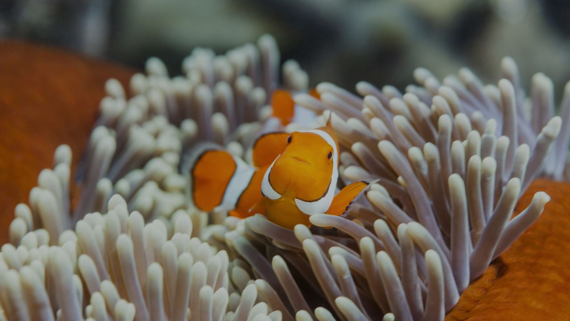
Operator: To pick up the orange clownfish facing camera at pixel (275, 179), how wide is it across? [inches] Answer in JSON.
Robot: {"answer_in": 1.2}
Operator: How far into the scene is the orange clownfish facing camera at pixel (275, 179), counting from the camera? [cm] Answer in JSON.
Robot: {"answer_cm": 22.5}
